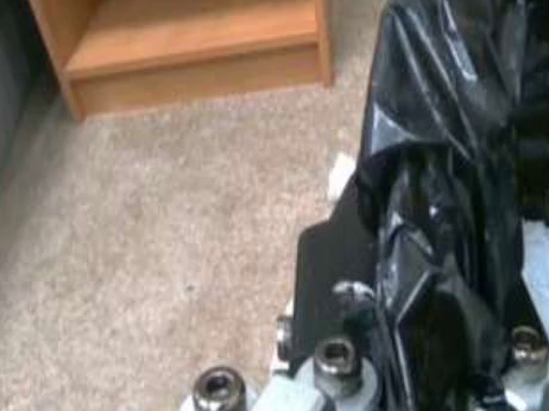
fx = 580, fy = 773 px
The distance from the camera to pixel (43, 339) is 0.63m.
From the lens, pixel (26, 313) is about 0.66m away.
Pixel (216, 112) lies at roughly 0.84m from the camera.
